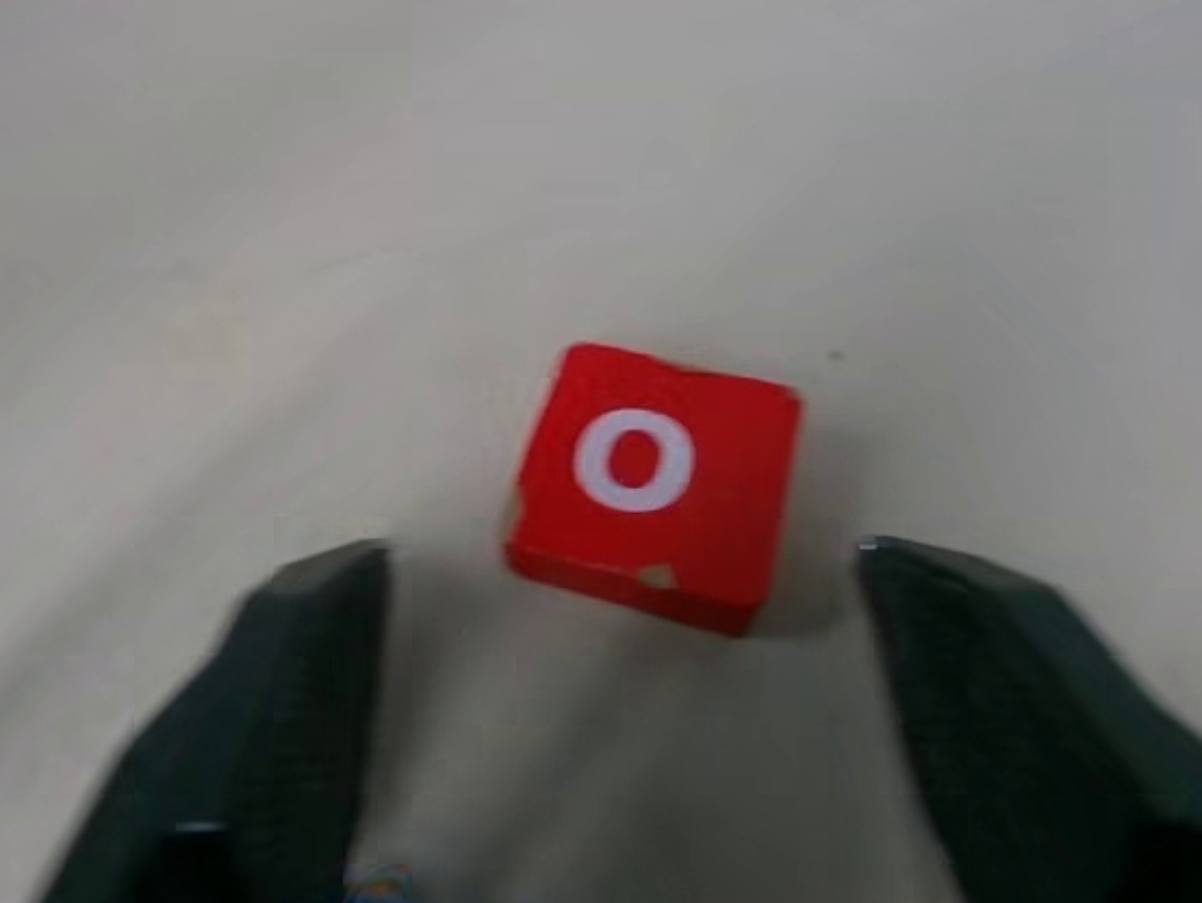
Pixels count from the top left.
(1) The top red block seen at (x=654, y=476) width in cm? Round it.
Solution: 3
